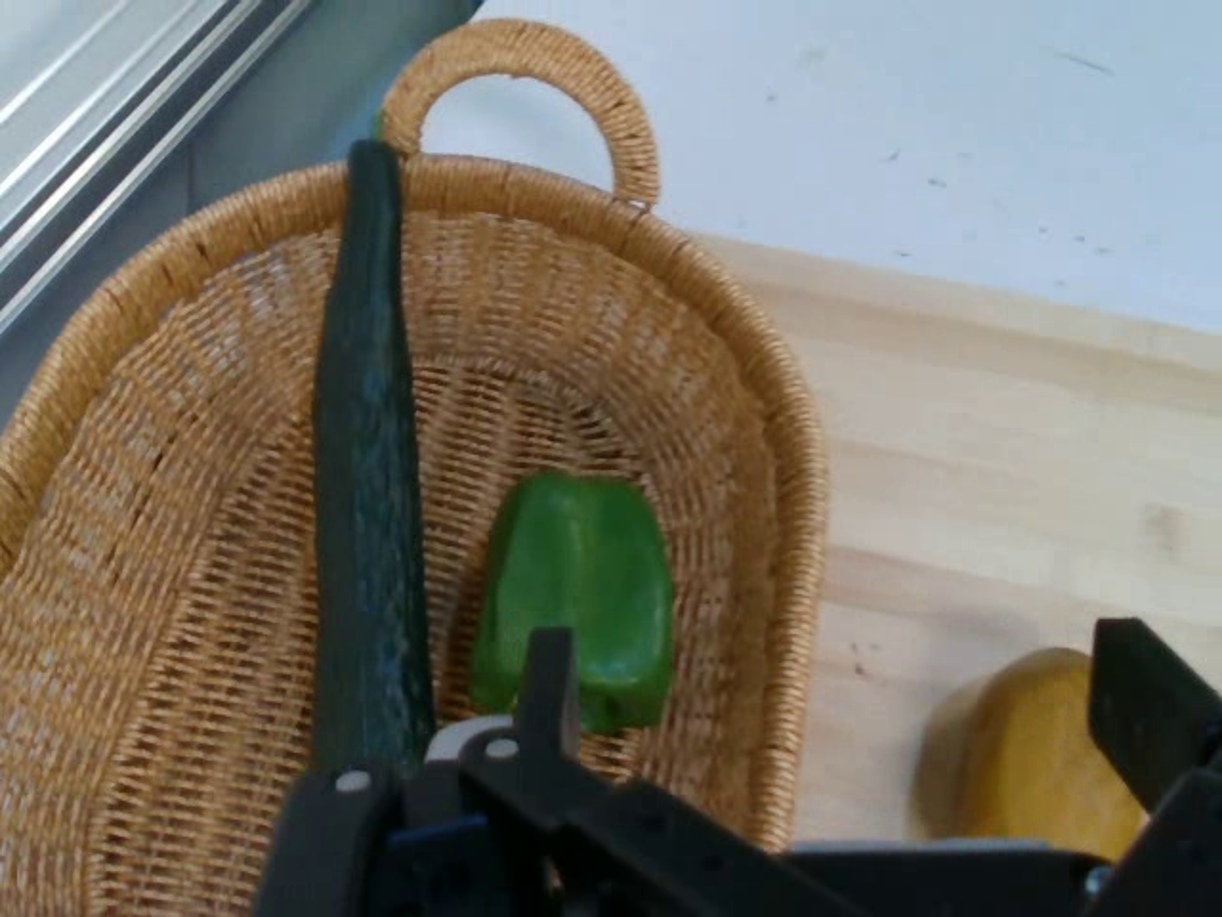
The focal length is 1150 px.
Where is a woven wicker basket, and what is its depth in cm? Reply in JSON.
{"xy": [583, 342], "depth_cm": 46.7}
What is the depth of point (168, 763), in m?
0.388
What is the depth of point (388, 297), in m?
0.398
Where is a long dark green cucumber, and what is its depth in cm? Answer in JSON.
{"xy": [371, 667], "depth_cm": 35.5}
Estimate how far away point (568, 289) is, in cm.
46.0
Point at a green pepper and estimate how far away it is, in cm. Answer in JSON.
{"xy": [575, 549], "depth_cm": 36.9}
